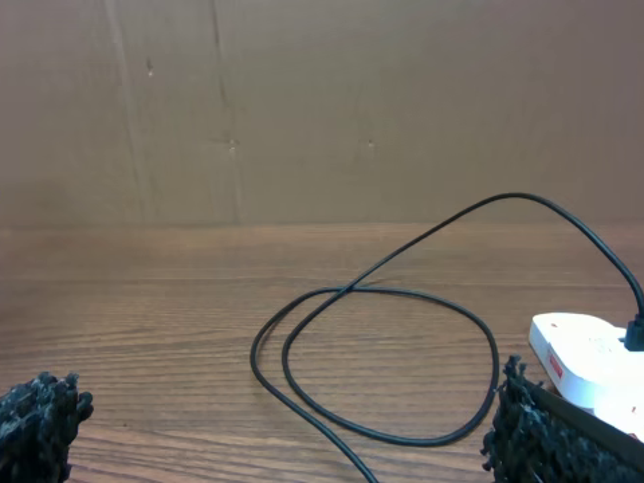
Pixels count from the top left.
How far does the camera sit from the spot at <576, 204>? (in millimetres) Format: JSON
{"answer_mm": 599}
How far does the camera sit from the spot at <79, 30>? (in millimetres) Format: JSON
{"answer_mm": 549}
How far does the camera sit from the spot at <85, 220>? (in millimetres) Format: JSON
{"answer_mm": 671}
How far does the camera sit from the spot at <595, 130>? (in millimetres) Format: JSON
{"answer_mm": 557}
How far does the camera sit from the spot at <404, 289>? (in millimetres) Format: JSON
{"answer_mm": 475}
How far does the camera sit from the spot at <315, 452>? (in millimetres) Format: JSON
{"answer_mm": 298}
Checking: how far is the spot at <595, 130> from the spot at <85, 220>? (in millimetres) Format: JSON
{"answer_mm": 732}
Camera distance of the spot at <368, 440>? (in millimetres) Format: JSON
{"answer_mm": 306}
